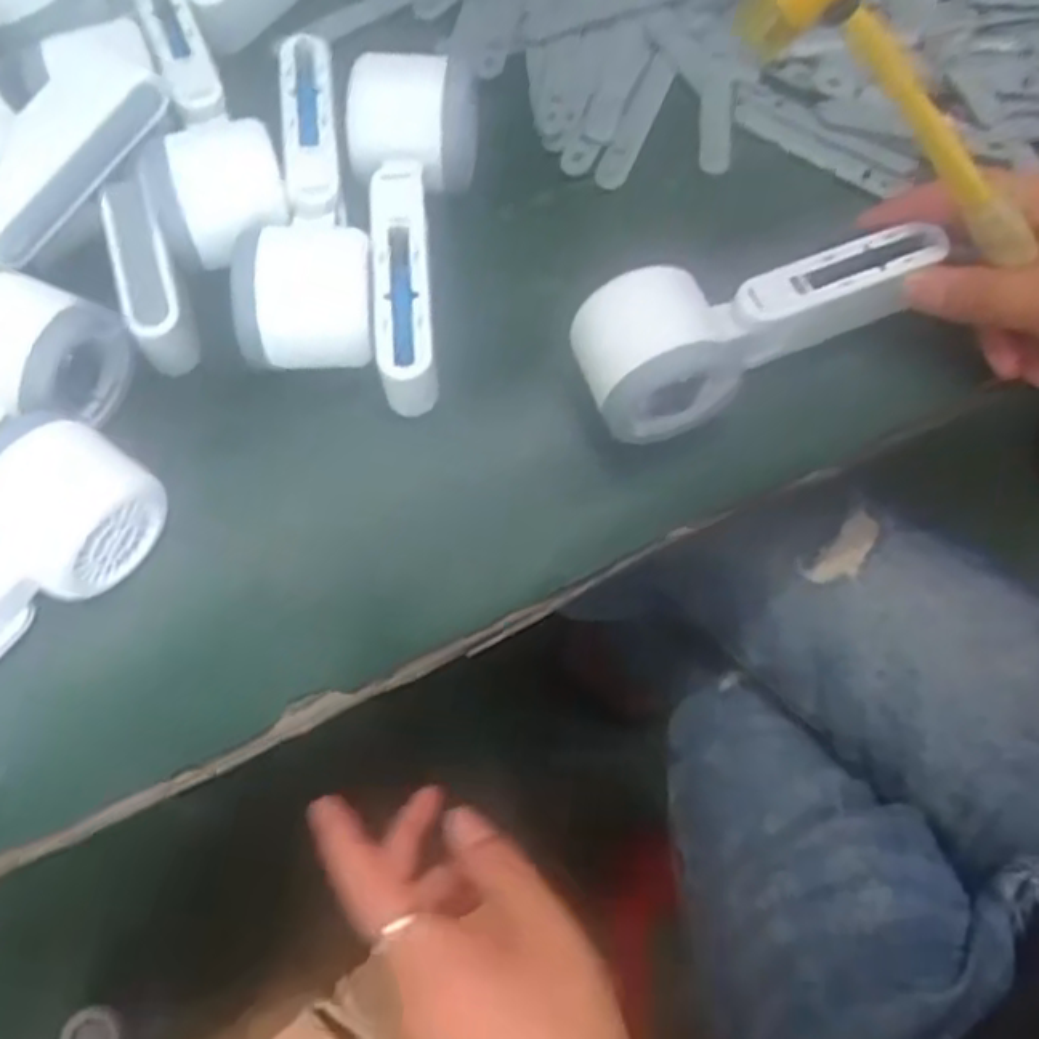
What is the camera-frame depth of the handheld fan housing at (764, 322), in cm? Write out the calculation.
Edge pixels: (593, 398), (938, 226)
Real size parallel to the image plane ≈ 16.3 cm
Apparent size = √((938 - 593)² + (398 - 226)²) = 385 px
Focal length ≈ 1020 px
Distance = focal length × real size / apparent size = 1020 × 16.3 / 385 = 43.2 cm
